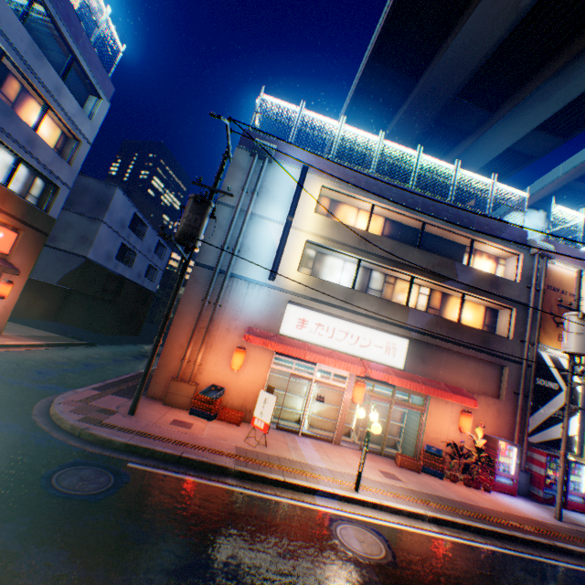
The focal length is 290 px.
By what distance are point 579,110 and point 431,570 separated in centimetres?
3111

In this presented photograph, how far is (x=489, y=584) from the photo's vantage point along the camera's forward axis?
603 cm

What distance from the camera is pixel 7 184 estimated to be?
13328mm

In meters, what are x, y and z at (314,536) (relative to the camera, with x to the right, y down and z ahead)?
(0.46, 4.98, 5.98)

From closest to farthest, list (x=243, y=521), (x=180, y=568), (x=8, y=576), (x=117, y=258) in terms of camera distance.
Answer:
(x=8, y=576), (x=180, y=568), (x=243, y=521), (x=117, y=258)

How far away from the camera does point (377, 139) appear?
1527 centimetres

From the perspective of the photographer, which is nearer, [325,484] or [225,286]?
[325,484]

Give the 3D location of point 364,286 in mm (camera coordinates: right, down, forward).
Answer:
(3647, -302, 14867)

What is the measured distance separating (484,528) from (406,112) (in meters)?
26.8

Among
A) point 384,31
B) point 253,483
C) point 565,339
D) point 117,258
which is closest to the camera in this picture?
point 253,483

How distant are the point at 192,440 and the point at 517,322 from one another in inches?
622

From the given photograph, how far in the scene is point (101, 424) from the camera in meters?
7.84

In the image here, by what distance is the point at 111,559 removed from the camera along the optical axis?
13.4 ft

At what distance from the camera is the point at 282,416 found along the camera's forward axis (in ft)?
46.2

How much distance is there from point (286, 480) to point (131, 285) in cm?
2839

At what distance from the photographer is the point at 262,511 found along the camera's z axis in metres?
6.33

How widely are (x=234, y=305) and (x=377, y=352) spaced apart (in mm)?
6871

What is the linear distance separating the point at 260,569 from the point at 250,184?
13.2 m

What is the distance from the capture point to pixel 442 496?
983cm

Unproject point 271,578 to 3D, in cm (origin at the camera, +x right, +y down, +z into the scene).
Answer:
(-32, 447, 458)

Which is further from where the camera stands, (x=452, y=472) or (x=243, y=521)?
(x=452, y=472)

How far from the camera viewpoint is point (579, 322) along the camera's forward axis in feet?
37.3

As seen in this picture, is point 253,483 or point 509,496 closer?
point 253,483
